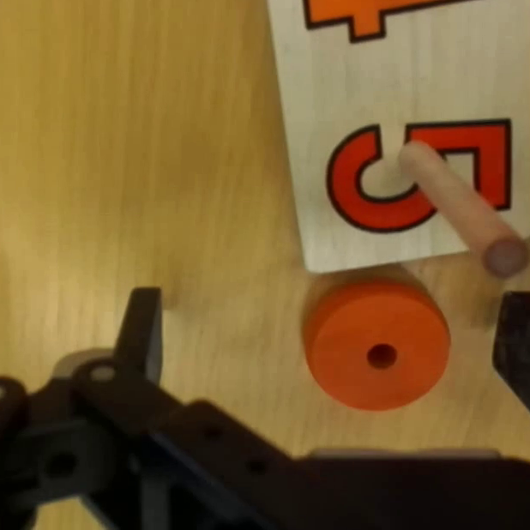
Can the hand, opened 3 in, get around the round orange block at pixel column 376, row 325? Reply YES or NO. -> YES
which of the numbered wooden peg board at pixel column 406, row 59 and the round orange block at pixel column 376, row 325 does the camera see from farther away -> The round orange block
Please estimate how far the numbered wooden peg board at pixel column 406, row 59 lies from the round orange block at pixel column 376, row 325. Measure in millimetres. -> 64 mm
